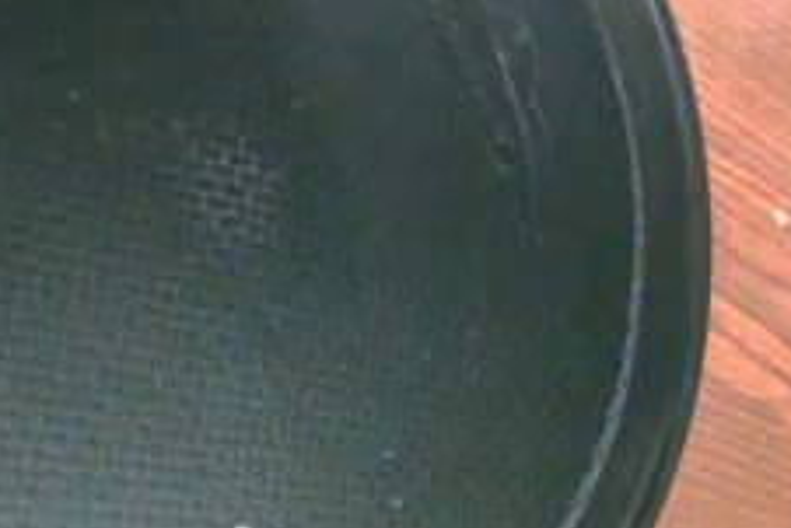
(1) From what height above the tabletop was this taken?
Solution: The lens's height over the tabletop is 11.7 inches.
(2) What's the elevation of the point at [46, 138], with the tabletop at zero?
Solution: Relative to the tabletop, the height of the point at [46, 138] is 0.0 inches.
